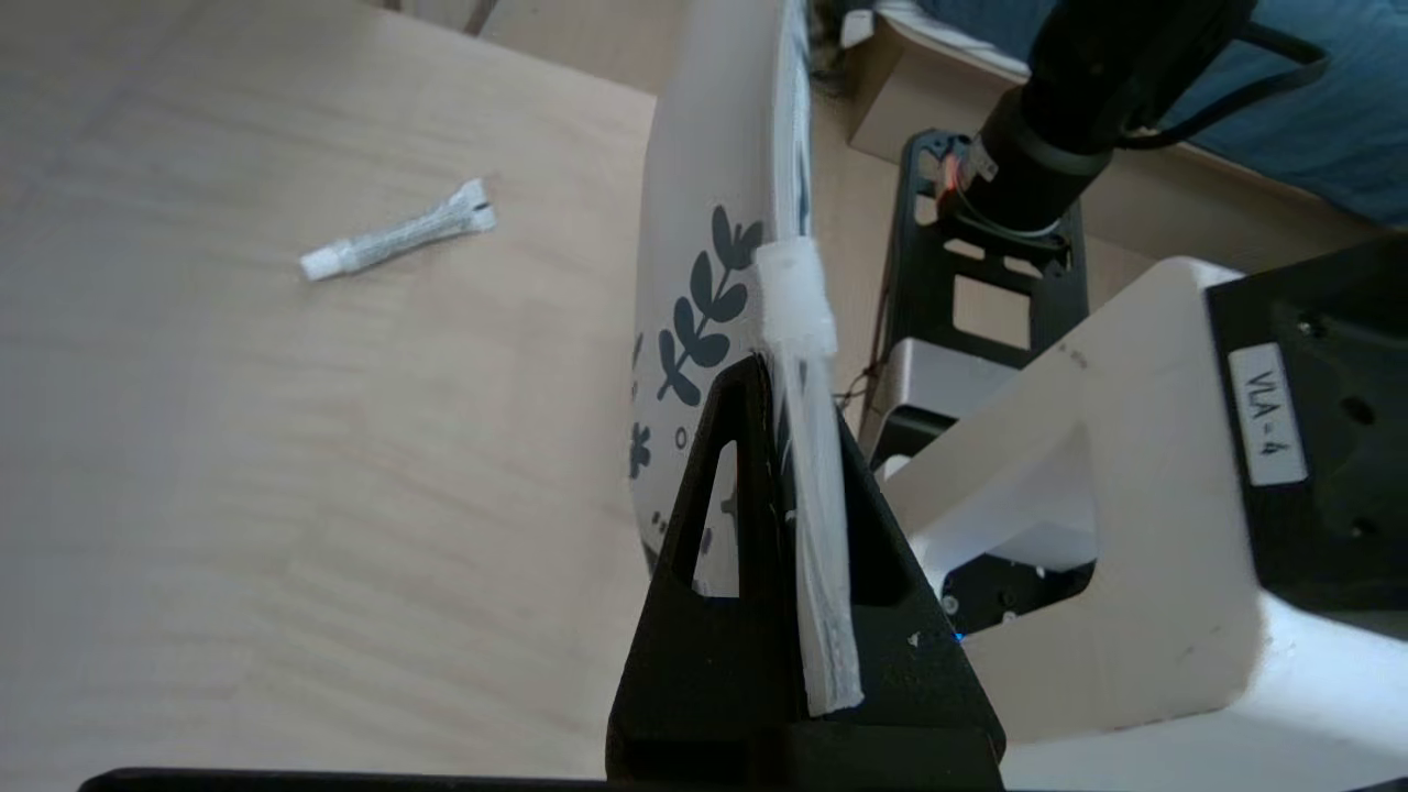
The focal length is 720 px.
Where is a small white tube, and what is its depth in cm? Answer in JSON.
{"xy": [462, 216], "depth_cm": 29.0}
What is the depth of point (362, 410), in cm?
25.1
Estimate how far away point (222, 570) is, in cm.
21.7
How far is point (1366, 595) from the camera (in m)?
0.152
